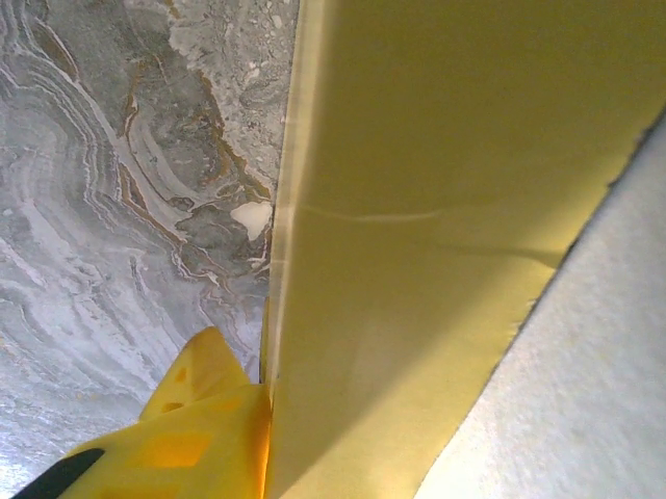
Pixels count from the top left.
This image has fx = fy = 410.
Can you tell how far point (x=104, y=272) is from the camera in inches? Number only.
6.6
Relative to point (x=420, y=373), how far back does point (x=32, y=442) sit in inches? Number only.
5.4
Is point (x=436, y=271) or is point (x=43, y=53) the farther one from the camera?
point (x=43, y=53)
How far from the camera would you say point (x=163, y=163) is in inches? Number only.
6.0
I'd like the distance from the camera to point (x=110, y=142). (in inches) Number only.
5.5
